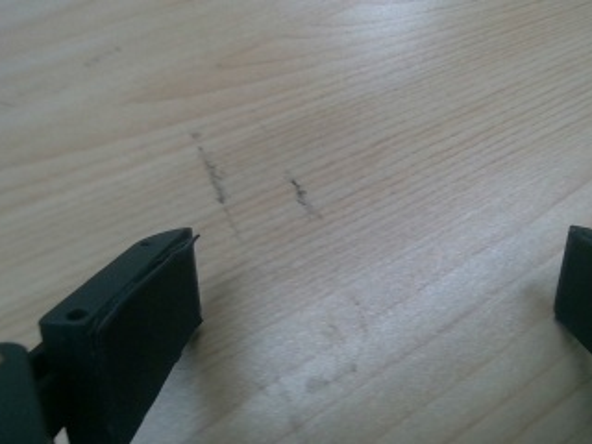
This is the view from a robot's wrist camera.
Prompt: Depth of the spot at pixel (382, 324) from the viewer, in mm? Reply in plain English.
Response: 97 millimeters from the camera.

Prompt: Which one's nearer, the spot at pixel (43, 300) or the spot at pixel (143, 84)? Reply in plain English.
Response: The spot at pixel (43, 300) sits closer.

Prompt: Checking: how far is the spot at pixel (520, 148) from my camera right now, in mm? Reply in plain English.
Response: Approximately 115 millimeters.

